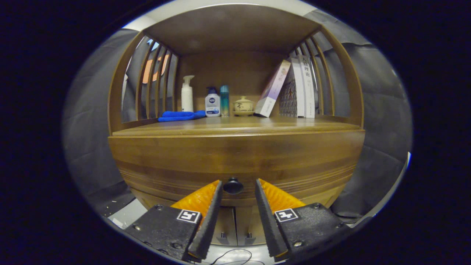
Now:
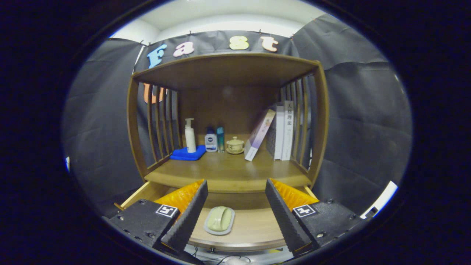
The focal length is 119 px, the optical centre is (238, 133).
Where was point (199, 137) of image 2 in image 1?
[199, 100]
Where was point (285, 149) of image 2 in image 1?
[308, 103]
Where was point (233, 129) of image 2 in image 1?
[239, 91]
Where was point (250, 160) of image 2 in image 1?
[266, 116]
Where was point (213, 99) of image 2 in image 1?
[217, 61]
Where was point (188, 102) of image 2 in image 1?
[188, 67]
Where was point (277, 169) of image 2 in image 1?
[308, 121]
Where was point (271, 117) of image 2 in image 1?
[287, 66]
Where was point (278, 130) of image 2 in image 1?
[297, 80]
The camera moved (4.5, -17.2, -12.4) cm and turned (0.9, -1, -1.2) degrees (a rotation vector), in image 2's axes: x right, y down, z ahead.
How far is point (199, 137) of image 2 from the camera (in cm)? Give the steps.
In image 1: (199, 100)
Lens distortion: too large to triangulate
Depth by eye ≈ 61.0 cm
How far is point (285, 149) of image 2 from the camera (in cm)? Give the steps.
In image 1: (308, 103)
Lens distortion: too large to triangulate
Depth by eye ≈ 44.1 cm
